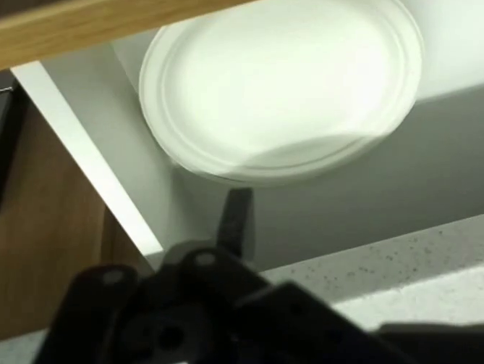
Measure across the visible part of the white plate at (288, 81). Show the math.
Physical span ≈ 18.3 cm
Edge pixels: (147, 125), (422, 49)
Span in the image = √((422 - 147)² + (125 - 49)²) = 285 px
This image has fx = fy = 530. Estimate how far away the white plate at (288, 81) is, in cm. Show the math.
Depth = focal length · physical span / span in the image = 530 · 18.3 / 285 = 34.0 cm
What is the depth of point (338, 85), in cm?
35.5
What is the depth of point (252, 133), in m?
0.37
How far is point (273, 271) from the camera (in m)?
0.29
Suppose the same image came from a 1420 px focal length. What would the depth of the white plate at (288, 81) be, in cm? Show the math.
Depth = focal length · physical span / span in the image = 1420 · 18.3 / 285 = 91.2 cm
